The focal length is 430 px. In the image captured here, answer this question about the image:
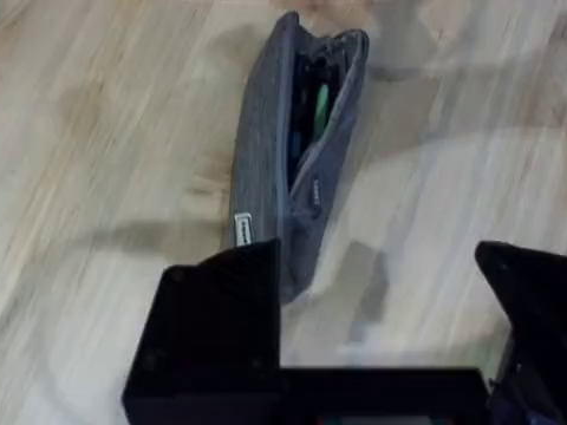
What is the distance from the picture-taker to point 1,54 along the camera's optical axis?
0.359 meters

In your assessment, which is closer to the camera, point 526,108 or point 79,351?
point 79,351

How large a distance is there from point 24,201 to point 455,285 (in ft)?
1.265

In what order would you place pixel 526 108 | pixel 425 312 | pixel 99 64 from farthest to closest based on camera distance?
pixel 526 108 > pixel 425 312 > pixel 99 64

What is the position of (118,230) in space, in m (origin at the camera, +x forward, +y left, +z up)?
(0.360, 0.138, -0.015)

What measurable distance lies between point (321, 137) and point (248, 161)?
59mm

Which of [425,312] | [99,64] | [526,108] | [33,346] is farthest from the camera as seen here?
[526,108]

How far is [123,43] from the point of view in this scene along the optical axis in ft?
1.236

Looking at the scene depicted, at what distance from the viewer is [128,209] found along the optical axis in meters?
0.363

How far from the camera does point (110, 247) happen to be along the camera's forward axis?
1.174 ft

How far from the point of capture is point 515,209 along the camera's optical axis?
1.391 feet

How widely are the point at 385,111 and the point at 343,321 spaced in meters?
0.201

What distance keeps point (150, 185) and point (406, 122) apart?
24.5 cm

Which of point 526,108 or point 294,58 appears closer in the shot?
point 294,58

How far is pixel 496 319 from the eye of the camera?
1.343 feet

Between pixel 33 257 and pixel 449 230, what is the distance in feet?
1.202

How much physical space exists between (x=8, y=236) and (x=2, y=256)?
16mm

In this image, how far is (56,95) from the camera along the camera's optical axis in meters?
0.363

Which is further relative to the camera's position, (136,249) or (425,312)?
(425,312)

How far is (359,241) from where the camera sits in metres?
0.394

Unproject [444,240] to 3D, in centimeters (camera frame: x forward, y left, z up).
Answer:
(40.9, -15.3, -2.6)

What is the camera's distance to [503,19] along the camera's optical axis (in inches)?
17.49

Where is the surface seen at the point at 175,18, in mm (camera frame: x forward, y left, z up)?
(387, 97, 174)
